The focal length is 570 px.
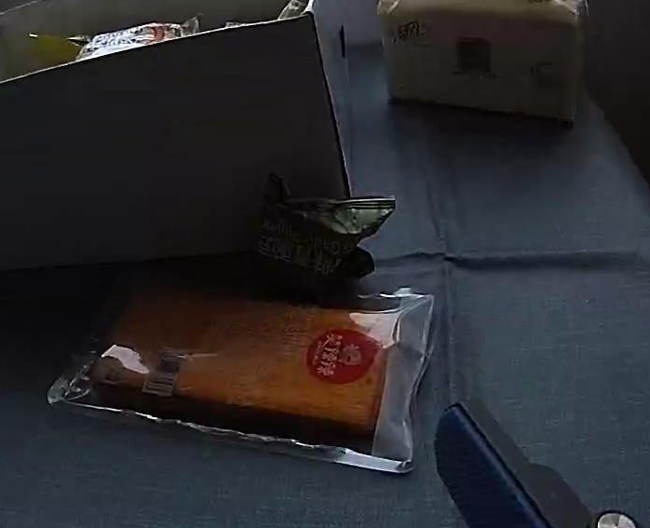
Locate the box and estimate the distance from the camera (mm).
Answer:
[110, 177], 268 mm

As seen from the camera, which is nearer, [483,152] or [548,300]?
[548,300]

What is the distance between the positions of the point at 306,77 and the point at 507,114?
0.189m

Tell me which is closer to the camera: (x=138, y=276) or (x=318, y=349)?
(x=318, y=349)

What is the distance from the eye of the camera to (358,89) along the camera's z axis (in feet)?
1.384

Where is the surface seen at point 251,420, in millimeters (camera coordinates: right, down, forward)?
(-27, 61, 216)

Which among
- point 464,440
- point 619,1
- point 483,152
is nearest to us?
point 464,440

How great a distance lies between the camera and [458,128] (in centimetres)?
36.0

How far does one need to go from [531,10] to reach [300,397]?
26.2 centimetres

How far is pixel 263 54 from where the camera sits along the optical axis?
0.742ft

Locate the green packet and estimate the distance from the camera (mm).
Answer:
(319,233), 251 mm

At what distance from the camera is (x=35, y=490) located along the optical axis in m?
0.202

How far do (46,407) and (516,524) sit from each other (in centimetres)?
22.1

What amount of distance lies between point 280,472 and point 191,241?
14.0 centimetres

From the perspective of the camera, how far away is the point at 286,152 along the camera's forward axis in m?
0.257

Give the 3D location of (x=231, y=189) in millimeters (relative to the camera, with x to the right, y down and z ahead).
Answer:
(-45, -36, 272)

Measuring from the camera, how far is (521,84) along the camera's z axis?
343 mm

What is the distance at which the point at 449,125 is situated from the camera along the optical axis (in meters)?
0.364

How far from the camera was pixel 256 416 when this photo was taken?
21.5cm
